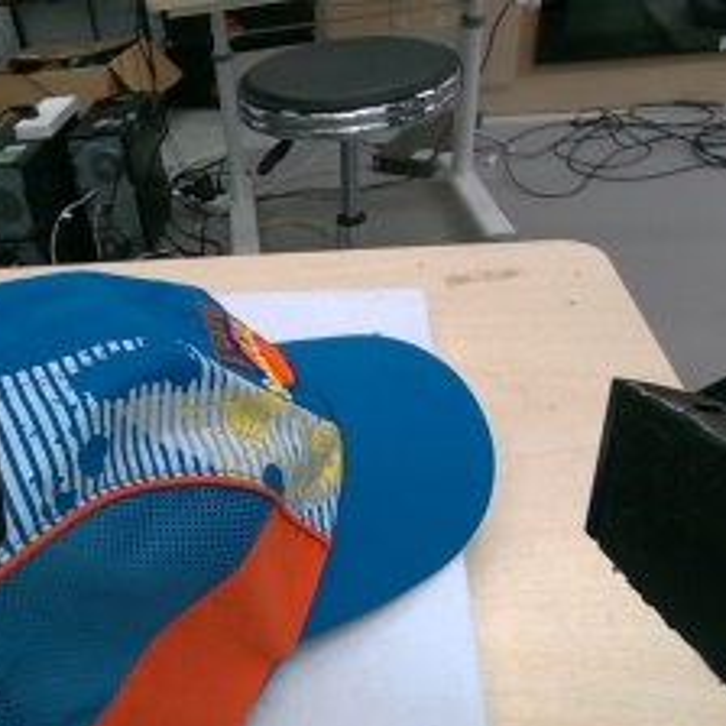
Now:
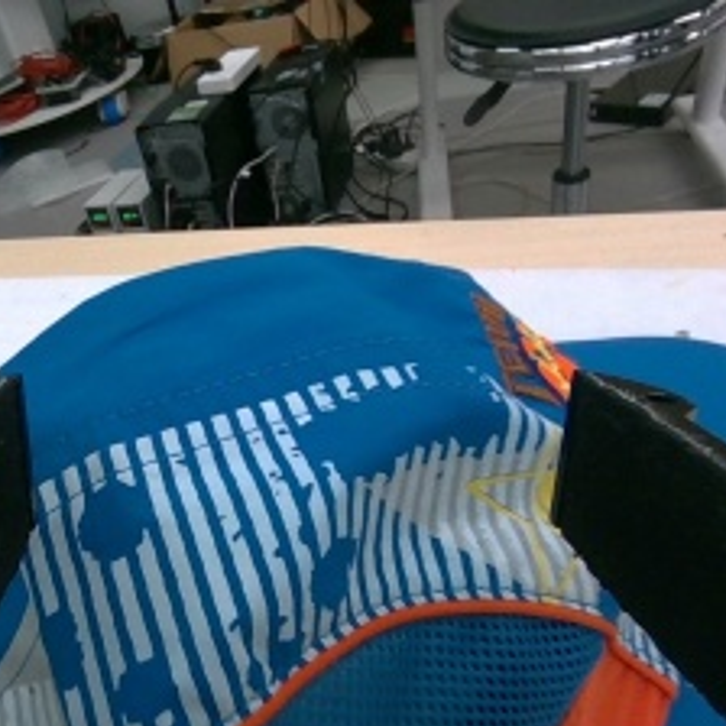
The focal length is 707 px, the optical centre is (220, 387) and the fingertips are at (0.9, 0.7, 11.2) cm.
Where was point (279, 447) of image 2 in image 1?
[58, 386]
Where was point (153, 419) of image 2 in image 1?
out of view
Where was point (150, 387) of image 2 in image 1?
out of view
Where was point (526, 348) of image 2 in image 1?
[234, 335]
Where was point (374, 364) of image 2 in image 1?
[117, 338]
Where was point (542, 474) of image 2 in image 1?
[229, 404]
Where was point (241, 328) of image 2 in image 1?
[38, 327]
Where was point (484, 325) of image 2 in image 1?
[204, 320]
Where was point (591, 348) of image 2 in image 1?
[309, 342]
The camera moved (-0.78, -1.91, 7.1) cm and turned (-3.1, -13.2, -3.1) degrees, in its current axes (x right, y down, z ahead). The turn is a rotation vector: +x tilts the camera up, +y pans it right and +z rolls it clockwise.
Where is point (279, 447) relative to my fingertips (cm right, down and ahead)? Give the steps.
Match in image 1: (58, 386)
Lens distortion: small
Corrected for the turn = (58, 386) rotated by (3.1, 13.2, 3.1) degrees = (225, 344)
Disparity in y = 344 - 447 = -103 px
Pixels from centre = 344 - 387 = -43 px
Depth = (focal length · move down - pixels from centre · move ahead) / disparity = (707 · (-1.91) - (-43) · 7.1) / (-103) = (-1350.37 - (-305.3)) / (-103) = -1045.07 / (-103) = 10.1 cm
Right of the camera = (x - centre x) · depth / focal length = (279 - 220) · 10.1 / 707 = 0.8 cm
Down from the camera = (y - centre y) · depth / focal length = (447 - 387) · 10.1 / 707 = 0.9 cm
From the fingertips = (right, down, depth) - fingertips = (0.8, 0.9, 10.1) - (0.9, 0.7, 11.2) = (-0.1, 0.2, -1.1) cm
Between the fingers? yes
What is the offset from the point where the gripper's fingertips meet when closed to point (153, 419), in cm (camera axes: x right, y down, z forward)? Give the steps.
Match in image 1: out of view, so can't triangulate
Estimated depth ≈ 11.8 cm
Right of the camera = (x - centre x) · depth / focal length = (153 - 220) · 11.8 / 707 = -1.1 cm
Down from the camera = (y - centre y) · depth / focal length = (419 - 387) · 11.8 / 707 = 0.5 cm
From the fingertips = (right, down, depth) - fingertips = (-1.1, 0.5, 11.8) - (0.9, 0.7, 11.2) = (-2.0, -0.2, 0.6) cm
Between the fingers? maybe
